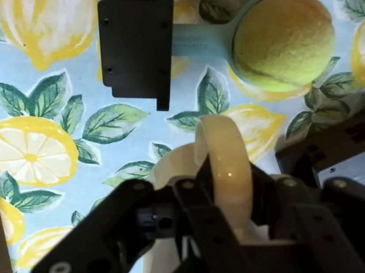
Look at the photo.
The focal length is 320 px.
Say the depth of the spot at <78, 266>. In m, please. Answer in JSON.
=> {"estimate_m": 0.08}
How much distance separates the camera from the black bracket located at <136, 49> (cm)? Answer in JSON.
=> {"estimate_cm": 21}
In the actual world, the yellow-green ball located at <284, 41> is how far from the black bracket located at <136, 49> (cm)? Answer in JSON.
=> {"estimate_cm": 9}
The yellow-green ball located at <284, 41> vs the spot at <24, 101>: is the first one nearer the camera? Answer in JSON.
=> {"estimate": true}
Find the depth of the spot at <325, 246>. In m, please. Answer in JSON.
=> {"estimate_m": 0.09}
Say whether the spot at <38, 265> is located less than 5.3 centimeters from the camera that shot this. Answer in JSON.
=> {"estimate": false}
